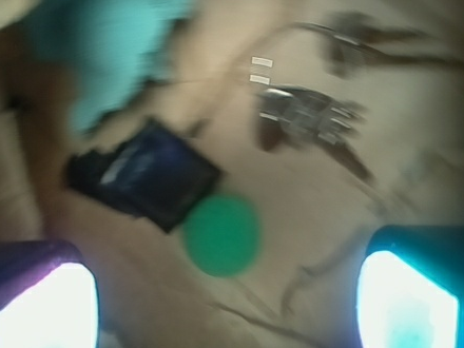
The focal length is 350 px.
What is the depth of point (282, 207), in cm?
19.0
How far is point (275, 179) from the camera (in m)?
0.189
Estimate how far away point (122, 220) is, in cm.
20.1
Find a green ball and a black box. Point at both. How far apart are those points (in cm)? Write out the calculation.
Green ball: pixel (221, 235), depth ≈ 17.2 cm
Black box: pixel (142, 173), depth ≈ 16.7 cm
Offset in the image plane ≈ 4.9 cm
Depth offset = 17.2 − 16.7 = 0.5 cm
Distance = √(offset in the image plane² + depth offset²) = √(4.9² + 0.5²) = 4.9 cm
